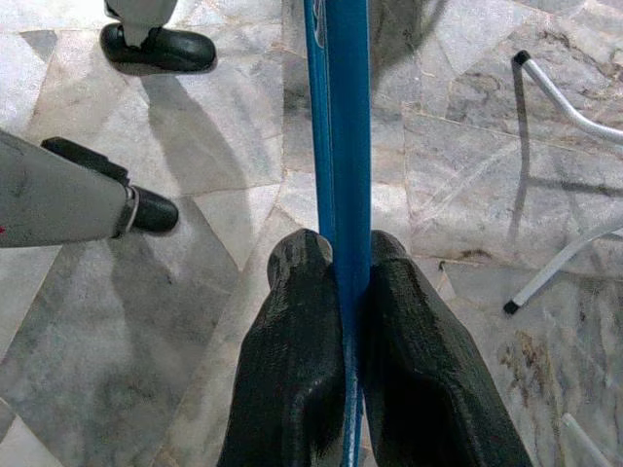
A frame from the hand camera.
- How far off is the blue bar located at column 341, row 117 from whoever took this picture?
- 7 centimeters
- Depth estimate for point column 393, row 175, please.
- 81 centimeters
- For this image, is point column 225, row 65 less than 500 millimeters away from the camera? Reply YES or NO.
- NO
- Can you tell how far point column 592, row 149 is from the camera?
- 94 centimeters
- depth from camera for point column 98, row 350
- 66 centimeters
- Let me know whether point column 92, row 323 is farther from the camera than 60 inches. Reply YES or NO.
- NO
